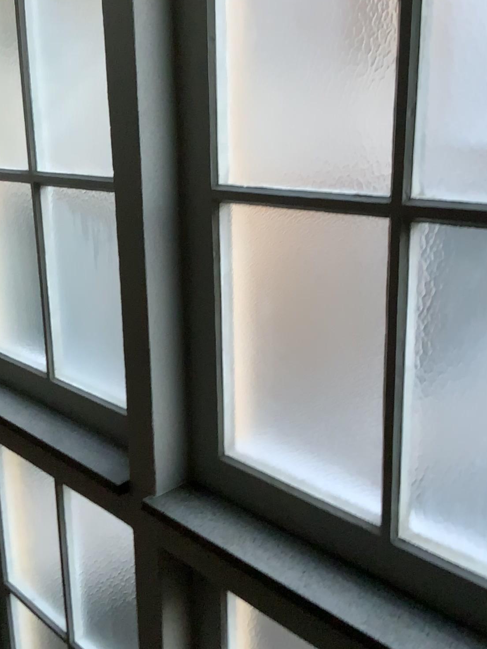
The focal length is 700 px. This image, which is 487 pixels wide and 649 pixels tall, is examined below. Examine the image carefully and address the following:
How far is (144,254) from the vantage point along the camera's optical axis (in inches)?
80.6

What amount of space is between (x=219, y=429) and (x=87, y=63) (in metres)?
1.37

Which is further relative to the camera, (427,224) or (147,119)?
(147,119)

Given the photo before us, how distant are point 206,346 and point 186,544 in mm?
623

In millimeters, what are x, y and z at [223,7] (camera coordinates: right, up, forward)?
(-61, 945, 2045)

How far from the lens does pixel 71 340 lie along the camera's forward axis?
110 inches

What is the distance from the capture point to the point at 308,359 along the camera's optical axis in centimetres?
193

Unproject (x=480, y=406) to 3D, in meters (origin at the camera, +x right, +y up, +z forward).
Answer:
(0.52, -0.18, 1.57)

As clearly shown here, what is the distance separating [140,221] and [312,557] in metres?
1.05

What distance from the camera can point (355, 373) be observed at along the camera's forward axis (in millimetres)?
1827

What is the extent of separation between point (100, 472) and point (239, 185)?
1.12 meters

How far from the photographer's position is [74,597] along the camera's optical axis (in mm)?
3357

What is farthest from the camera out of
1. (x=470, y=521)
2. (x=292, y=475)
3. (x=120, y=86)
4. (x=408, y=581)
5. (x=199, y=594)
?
(x=199, y=594)

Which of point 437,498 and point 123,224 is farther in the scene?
point 123,224

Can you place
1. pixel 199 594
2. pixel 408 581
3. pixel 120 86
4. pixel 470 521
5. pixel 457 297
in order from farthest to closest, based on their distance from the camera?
pixel 199 594, pixel 120 86, pixel 408 581, pixel 470 521, pixel 457 297

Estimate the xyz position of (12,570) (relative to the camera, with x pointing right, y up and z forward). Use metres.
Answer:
(-1.29, -1.37, 3.97)

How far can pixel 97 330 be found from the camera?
2.59m

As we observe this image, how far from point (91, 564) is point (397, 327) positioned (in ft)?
6.91

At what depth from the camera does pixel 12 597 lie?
155 inches

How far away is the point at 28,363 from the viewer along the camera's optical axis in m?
3.26

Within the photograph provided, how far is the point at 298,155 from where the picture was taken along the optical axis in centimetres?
179

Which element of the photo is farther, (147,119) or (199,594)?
(199,594)

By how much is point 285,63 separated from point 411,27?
37 centimetres
